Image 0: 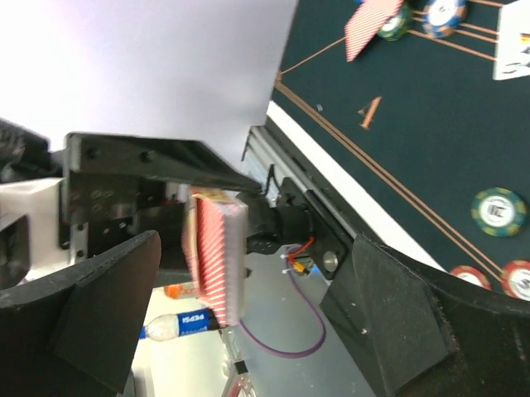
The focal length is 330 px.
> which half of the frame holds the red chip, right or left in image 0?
Right.
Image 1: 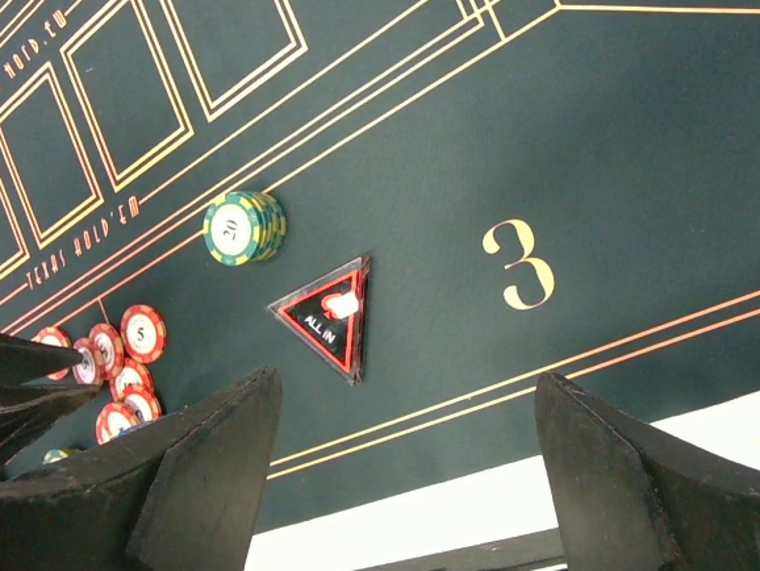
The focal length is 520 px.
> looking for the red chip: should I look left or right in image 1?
Left.
